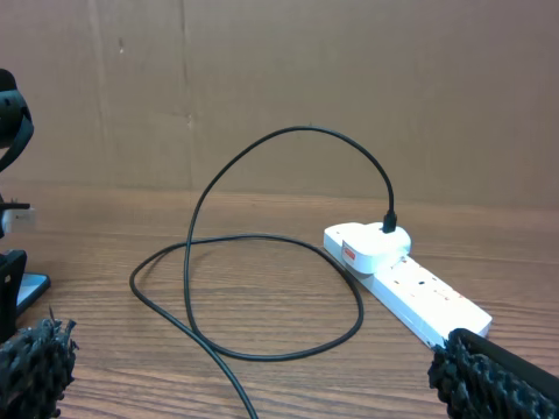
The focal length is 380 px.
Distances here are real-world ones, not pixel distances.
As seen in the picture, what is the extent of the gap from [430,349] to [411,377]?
0.130 ft

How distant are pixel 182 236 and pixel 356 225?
226 millimetres

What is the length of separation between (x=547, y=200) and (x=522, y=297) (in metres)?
0.293

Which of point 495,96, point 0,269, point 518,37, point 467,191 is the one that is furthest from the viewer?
point 467,191

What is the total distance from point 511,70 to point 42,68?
27.51 inches

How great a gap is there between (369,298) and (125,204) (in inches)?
15.58

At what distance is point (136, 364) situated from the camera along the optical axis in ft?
1.013

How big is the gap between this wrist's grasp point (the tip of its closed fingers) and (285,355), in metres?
0.245

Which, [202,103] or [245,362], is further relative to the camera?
[202,103]

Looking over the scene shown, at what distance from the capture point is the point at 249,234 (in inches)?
19.93

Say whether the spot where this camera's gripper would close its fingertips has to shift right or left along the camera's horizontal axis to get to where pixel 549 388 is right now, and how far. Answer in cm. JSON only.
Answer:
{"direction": "right", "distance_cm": 5.1}

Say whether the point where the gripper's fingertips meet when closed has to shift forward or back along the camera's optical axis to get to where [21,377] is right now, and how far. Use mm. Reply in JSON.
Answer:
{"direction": "back", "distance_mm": 22}

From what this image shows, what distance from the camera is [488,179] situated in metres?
0.610

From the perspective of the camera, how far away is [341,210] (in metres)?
0.587

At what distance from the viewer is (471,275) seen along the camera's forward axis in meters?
0.442

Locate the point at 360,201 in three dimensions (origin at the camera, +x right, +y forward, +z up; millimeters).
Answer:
(130, 617, 12)

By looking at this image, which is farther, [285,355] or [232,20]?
[232,20]

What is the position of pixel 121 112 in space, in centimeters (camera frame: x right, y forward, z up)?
(-25.4, 59.4, 15.7)

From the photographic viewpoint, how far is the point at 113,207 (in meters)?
0.571

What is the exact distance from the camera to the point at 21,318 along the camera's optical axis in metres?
0.349

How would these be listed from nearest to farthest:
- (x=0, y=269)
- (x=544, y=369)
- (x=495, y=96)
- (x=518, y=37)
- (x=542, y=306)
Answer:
1. (x=0, y=269)
2. (x=544, y=369)
3. (x=542, y=306)
4. (x=518, y=37)
5. (x=495, y=96)

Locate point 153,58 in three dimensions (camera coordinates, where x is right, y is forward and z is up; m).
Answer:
(-0.191, 0.558, 0.227)

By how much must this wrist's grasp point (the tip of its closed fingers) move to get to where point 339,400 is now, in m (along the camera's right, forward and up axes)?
(0.050, 0.193, -0.111)

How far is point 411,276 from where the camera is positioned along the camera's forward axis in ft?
1.272

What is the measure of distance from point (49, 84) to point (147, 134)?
0.171 meters

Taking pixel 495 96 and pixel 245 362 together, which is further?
pixel 495 96

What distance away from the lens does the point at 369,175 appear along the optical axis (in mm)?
619
